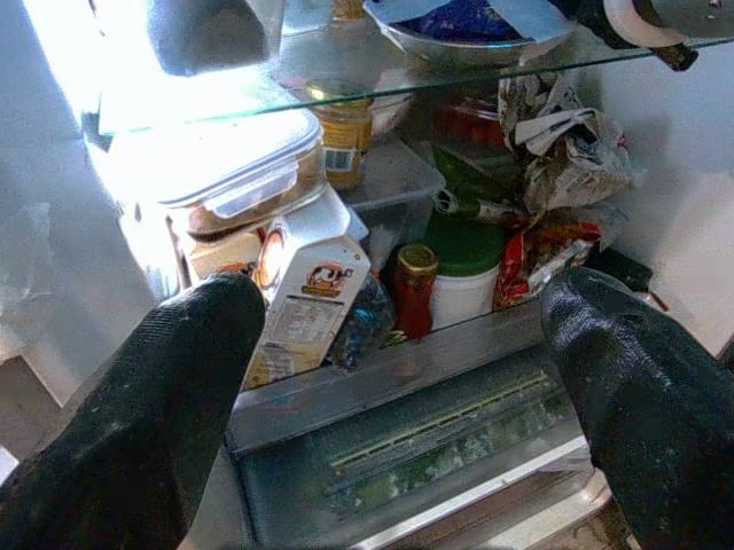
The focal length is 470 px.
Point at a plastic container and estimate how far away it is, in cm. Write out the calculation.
Position in the image: (467, 246)
Opposite edges: (448, 326), (468, 221)
Span in pixels = √((468 - 448)² + (326 - 221)²) = 107 px
Real span ≈ 10.9 cm
Depth = focal length × real span / span in pixels = 470 × 10.9 / 107 = 47.9 cm
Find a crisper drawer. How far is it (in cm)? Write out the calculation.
Position in the image: (398, 466)
Opposite edges: (388, 403), (432, 521)
Span in pixels = √((432 - 388)² + (521 - 403)²) = 126 px
Real span ≈ 12.3 cm
Depth = focal length × real span / span in pixels = 470 × 12.3 / 126 = 45.9 cm
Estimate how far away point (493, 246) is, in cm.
46.3
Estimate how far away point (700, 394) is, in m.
0.06
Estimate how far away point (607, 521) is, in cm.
68.8
